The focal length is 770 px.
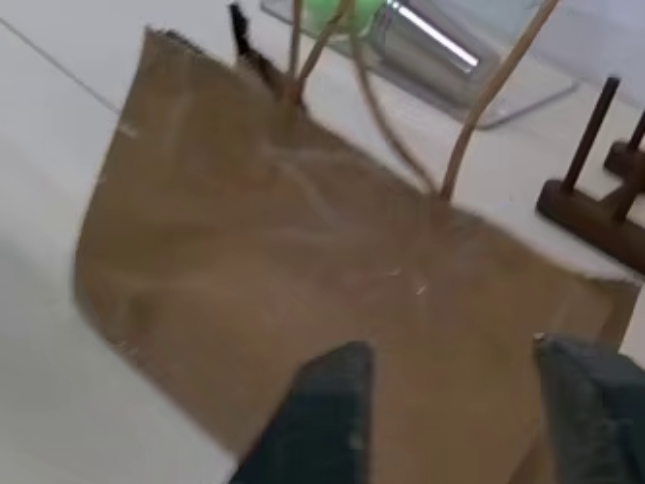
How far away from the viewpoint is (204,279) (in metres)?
0.29

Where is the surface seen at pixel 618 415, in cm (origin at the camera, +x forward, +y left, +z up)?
(7.2, -2.9, -1.7)

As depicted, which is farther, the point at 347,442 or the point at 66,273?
the point at 66,273

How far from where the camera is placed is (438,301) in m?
0.24

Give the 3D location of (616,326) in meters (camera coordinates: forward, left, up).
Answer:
(0.215, -0.085, -0.024)

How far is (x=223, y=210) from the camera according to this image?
0.935 feet

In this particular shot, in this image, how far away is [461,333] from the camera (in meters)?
0.23

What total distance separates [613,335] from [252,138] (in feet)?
0.46

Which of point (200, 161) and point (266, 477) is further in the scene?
point (200, 161)

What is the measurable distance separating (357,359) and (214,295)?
8.01 inches

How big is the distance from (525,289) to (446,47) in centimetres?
37.7

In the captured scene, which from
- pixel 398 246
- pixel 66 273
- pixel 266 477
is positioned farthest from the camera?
pixel 66 273

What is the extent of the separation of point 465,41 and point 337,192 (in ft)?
1.12

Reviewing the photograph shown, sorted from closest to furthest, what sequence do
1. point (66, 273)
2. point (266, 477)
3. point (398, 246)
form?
point (266, 477), point (398, 246), point (66, 273)

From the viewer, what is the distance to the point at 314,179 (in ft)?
0.86

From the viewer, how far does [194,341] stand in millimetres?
294

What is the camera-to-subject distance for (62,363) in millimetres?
318

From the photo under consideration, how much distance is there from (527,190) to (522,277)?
0.988 ft

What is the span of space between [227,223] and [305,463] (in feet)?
0.72

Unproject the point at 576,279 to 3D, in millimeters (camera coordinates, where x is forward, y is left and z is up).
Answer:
(212, -72, -11)

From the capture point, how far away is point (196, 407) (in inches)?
11.79

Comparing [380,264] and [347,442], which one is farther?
[380,264]

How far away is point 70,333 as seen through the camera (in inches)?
13.04
